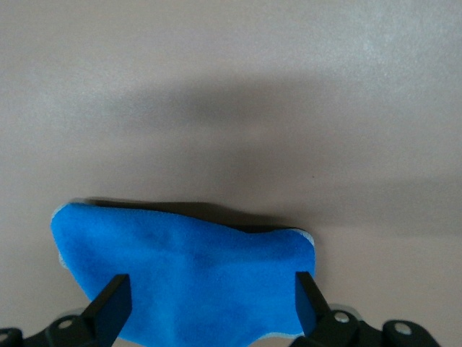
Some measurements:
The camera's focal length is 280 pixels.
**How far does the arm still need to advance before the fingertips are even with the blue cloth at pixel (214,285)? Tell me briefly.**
About 0.05 meters.

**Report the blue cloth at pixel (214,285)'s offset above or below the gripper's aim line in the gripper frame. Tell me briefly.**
Looks like 0.03 meters down.

